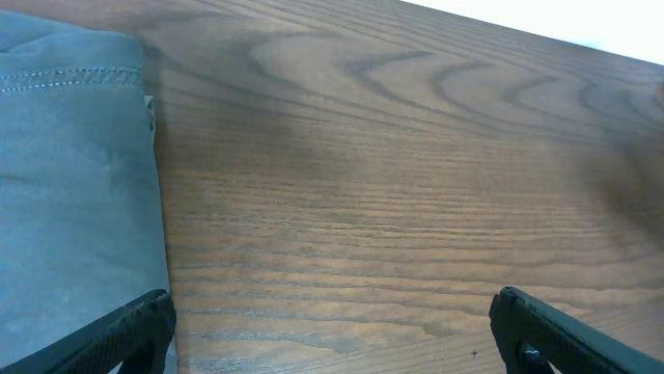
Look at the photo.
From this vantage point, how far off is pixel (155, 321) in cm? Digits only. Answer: 8.5
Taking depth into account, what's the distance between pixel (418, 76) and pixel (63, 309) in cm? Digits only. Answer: 34.9
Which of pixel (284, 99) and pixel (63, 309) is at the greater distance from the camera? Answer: pixel (284, 99)
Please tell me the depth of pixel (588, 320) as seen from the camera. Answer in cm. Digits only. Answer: 35.1
